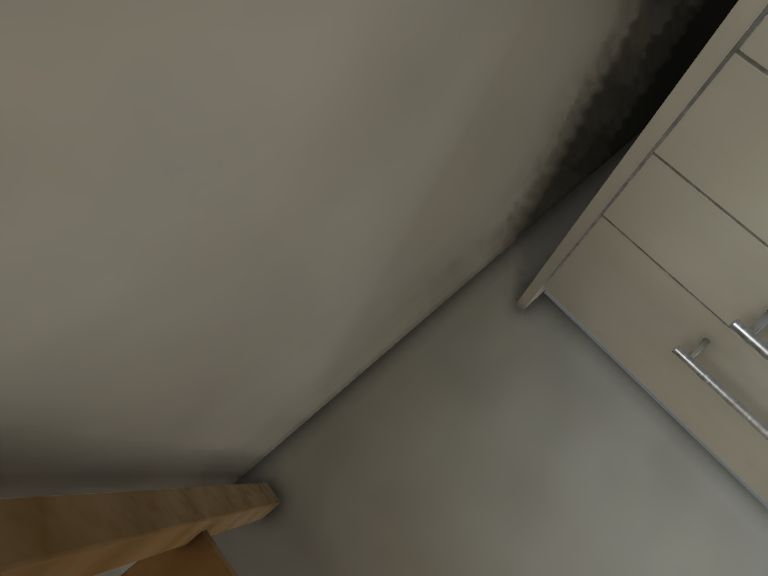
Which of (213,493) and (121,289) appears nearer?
(121,289)

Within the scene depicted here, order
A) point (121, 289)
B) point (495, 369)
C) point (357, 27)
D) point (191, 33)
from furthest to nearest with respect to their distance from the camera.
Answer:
point (495, 369) > point (121, 289) > point (357, 27) > point (191, 33)

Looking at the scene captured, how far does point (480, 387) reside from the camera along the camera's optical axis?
103.6 centimetres

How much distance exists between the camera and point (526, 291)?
1006mm

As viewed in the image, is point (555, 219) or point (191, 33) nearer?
point (191, 33)

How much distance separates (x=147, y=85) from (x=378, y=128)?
7.31 inches

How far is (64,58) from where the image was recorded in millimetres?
188

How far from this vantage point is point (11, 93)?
7.24 inches

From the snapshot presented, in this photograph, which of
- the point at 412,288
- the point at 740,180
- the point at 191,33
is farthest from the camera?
the point at 412,288

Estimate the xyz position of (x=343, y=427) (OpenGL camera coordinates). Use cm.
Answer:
(-7.7, -26.4, -101.4)

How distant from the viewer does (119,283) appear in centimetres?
30.4

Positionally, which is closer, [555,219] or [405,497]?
[405,497]

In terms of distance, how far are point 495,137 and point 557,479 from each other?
0.687 metres

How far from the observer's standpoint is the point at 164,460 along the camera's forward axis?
601 mm

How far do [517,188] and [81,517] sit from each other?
66.9cm

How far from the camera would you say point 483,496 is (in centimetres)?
97.1

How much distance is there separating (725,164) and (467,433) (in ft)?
2.182

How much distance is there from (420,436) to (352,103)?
2.580 feet

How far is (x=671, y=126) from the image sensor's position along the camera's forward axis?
1.693 feet

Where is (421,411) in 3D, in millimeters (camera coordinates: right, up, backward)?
(72, -236, -1022)

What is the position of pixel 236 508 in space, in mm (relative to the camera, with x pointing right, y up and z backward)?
(-193, -289, -701)

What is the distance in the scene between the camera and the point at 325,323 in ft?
2.089

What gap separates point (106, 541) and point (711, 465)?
1013 mm
